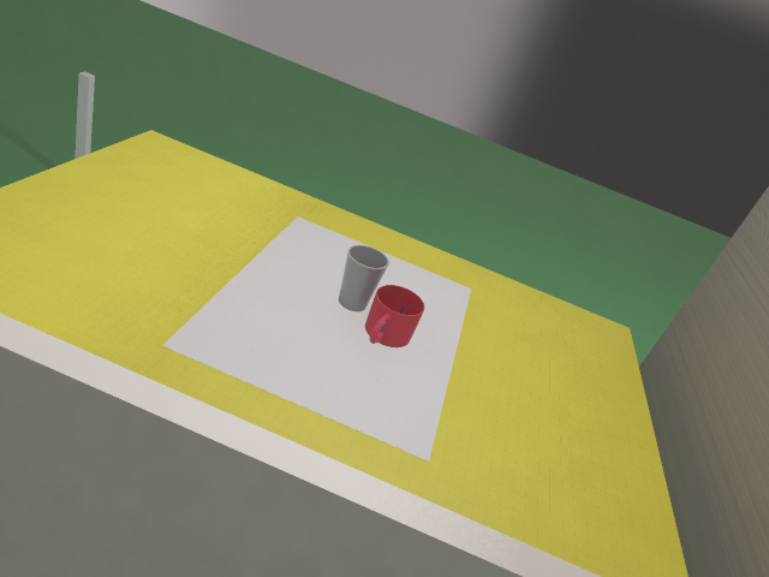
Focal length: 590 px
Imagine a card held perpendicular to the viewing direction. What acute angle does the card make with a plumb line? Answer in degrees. 31
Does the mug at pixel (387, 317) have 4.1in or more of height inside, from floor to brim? Nope.
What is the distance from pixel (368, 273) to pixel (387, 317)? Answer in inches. 3.2
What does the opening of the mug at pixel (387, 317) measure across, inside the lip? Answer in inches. 2.9
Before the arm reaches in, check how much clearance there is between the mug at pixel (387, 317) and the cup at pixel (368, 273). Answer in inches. 0.4
